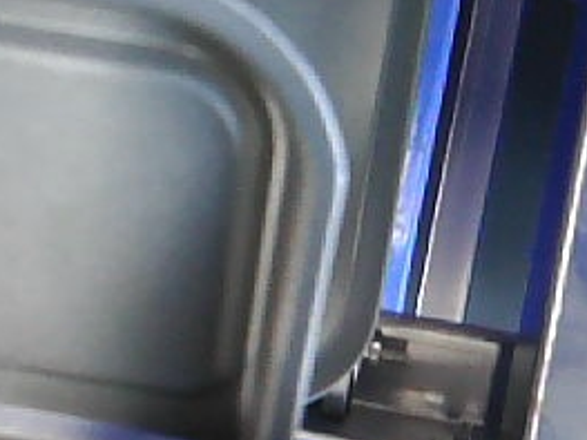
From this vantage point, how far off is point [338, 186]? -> 11.5 cm.
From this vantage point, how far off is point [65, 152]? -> 12.6 cm.
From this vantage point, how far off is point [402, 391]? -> 29.0 cm.
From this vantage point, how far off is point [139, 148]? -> 12.5 cm.
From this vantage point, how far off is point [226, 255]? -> 12.4 cm.
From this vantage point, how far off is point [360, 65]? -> 28.5 cm.
